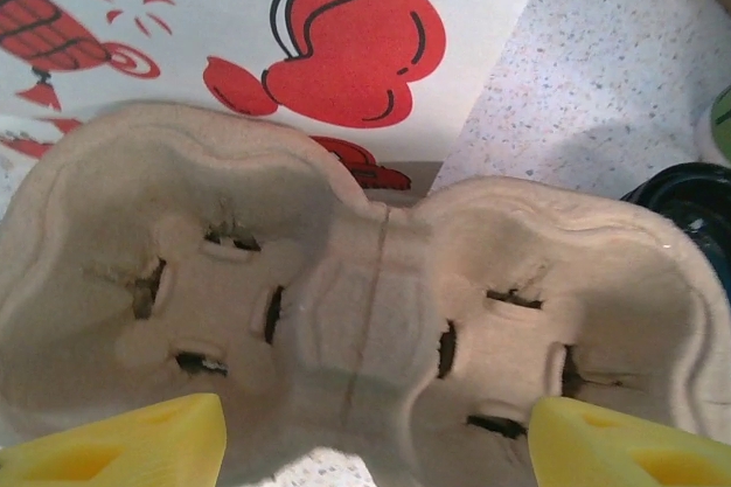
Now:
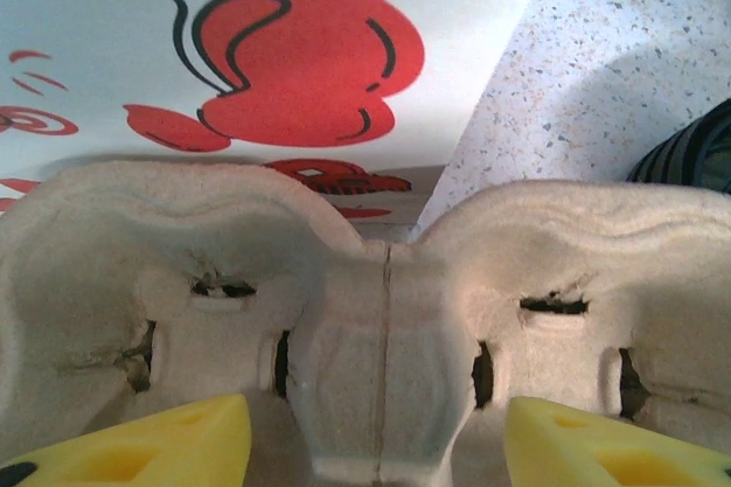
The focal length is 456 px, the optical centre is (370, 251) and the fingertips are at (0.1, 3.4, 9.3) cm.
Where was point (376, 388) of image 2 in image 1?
[362, 316]
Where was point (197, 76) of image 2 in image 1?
[277, 39]
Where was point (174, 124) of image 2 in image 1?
[239, 82]
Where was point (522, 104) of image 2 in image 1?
[510, 150]
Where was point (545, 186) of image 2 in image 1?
[518, 182]
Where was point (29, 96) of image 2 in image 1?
[139, 35]
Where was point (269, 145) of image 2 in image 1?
[306, 117]
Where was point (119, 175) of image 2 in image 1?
[179, 116]
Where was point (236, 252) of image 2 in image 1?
[257, 203]
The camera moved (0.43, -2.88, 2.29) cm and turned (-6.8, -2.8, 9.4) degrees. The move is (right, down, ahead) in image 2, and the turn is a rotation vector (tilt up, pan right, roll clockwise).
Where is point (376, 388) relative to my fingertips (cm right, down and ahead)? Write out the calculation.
Same point in image 1: (362, 316)
Lens distortion: small
Corrected for the turn = (362, 316) rotated by (6.8, 2.8, -9.4) degrees = (390, 260)
Disparity in y = 260 - 388 = -128 px
Pixels from centre = 260 - 251 = 9 px
Depth = (focal length * move down - pixels from centre * move ahead) / disparity = (456 * (-2.88) - 9 * 2.29) / (-128) = (-1313.28 - 20.61) / (-128) = -1333.89 / (-128) = 10.4 cm
Right of the camera = (x - centre x) * depth / focal length = (376 - 370) * 10.4 / 456 = 0.1 cm
Down from the camera = (y - centre y) * depth / focal length = (388 - 251) * 10.4 / 456 = 3.1 cm
Offset = (right, down, depth) - fingertips = (0.1, 3.1, 10.4) - (0.1, 3.4, 9.3) = (0.0, -0.3, 1.1) cm
Would closing now pinch that exact spot? maybe
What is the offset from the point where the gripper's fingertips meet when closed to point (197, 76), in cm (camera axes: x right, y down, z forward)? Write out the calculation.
Same point in image 1: (277, 39)
Lens distortion: small
Corrected for the turn = (277, 39) rotated by (6.8, 2.8, -9.4) degrees = (255, -10)
Disparity in y = -10 - 76 = -86 px
Pixels from centre = -10 - 251 = -261 px
Depth = (focal length * move down - pixels from centre * move ahead) / disparity = (456 * (-2.88) - (-261) * 2.29) / (-86) = (-1313.28 - (-597.69)) / (-86) = -715.59 / (-86) = 8.3 cm
Right of the camera = (x - centre x) * depth / focal length = (197 - 370) * 8.3 / 456 = -3.1 cm
Down from the camera = (y - centre y) * depth / focal length = (76 - 251) * 8.3 / 456 = -3.2 cm
Offset = (right, down, depth) - fingertips = (-3.1, -3.2, 8.3) - (0.1, 3.4, 9.3) = (-3.2, -6.6, -1.0) cm
Would closing now pinch that exact spot? no
